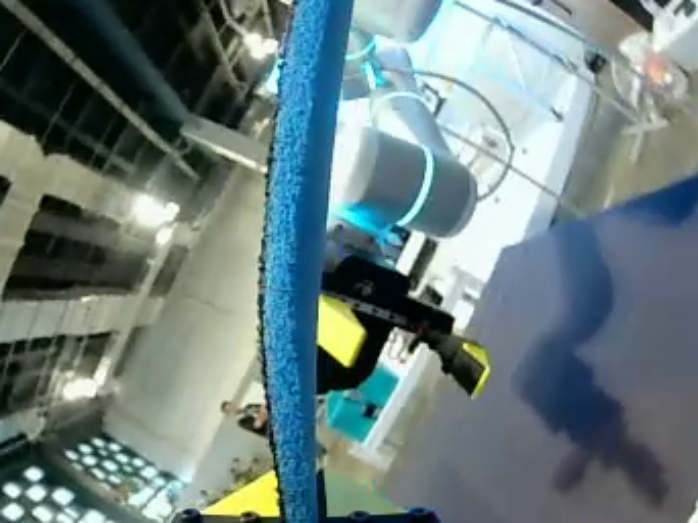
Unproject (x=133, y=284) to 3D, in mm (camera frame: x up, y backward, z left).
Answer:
(-399, -7716, 4202)

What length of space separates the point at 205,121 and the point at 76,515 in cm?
762.8

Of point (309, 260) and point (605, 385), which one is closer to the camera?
point (309, 260)

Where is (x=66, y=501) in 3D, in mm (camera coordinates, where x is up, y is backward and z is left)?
(-4263, -5665, 5061)

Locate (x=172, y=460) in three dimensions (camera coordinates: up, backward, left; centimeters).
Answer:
(-392.6, -739.9, 347.1)

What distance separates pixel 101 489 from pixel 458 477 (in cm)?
847.2

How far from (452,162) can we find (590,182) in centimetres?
233.7

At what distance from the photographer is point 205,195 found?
7970 millimetres

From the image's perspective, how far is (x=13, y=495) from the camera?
16.341 ft

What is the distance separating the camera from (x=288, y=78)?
0.06 m

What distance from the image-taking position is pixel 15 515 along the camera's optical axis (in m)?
4.69

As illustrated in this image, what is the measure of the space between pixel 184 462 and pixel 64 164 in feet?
19.56

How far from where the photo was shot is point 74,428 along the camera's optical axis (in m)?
7.14

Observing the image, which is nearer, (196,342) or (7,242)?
(7,242)

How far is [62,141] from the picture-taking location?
4.95 metres

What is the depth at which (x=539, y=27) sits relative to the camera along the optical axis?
2847 millimetres

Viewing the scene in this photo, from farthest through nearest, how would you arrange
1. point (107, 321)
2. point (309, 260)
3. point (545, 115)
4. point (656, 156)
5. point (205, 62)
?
point (107, 321) > point (205, 62) > point (545, 115) > point (656, 156) > point (309, 260)

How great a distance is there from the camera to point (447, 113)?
141.86 inches

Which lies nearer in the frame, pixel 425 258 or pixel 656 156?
pixel 656 156

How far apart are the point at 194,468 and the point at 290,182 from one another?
28.950ft

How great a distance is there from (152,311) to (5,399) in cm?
338.6

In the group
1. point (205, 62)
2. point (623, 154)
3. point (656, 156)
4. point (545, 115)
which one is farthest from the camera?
point (205, 62)

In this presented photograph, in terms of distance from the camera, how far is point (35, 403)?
6302 mm
